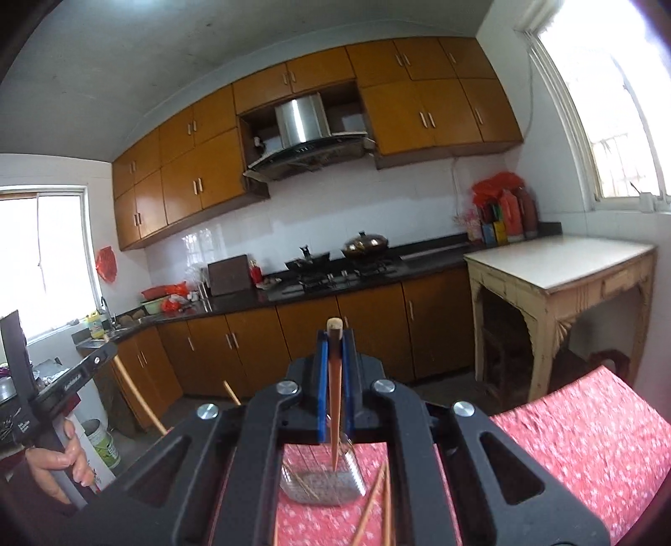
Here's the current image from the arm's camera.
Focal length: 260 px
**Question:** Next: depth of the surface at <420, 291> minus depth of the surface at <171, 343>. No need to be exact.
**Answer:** -1 foot

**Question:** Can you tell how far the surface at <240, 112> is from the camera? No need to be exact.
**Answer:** 5 feet

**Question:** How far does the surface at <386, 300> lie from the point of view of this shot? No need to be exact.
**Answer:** 5 feet

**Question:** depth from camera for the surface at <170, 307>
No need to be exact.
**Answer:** 6 feet

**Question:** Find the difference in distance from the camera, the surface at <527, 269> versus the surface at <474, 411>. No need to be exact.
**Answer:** 2 feet

